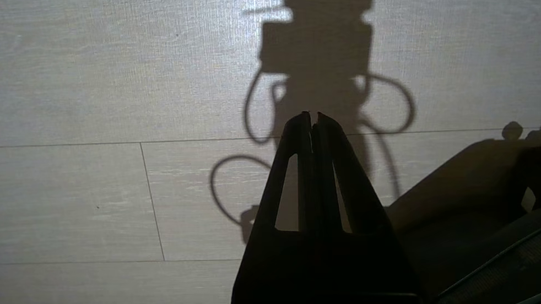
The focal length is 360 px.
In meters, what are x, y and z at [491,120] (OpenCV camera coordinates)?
(0.283, -0.041, 0.447)

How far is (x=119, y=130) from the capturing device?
47.5cm

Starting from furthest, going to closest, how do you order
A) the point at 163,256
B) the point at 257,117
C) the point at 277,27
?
the point at 163,256, the point at 257,117, the point at 277,27

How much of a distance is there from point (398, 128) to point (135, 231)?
40.2cm

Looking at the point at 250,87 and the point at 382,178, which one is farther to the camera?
the point at 382,178

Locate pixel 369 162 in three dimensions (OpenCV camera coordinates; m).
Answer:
(0.133, 0.014, 0.479)

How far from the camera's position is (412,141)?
0.463 metres

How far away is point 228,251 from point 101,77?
301 millimetres

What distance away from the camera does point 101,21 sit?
0.421 meters

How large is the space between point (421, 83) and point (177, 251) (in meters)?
0.419

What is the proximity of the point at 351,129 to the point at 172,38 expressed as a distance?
249 mm

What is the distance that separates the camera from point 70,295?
59.7 cm

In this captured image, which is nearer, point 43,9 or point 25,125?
point 43,9

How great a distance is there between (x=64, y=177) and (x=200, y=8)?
0.307 meters

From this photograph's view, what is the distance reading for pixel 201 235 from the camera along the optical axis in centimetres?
53.7

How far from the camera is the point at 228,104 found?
1.490 ft

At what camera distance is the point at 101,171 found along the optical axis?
19.77 inches

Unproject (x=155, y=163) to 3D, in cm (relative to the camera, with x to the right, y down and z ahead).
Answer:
(-15.7, 1.6, 49.3)

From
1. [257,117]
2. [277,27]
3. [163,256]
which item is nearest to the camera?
[277,27]

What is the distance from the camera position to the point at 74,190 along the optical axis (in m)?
0.517

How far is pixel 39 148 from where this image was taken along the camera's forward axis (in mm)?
493

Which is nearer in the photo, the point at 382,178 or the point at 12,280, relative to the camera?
the point at 382,178

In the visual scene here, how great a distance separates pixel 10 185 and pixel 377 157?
0.517 m
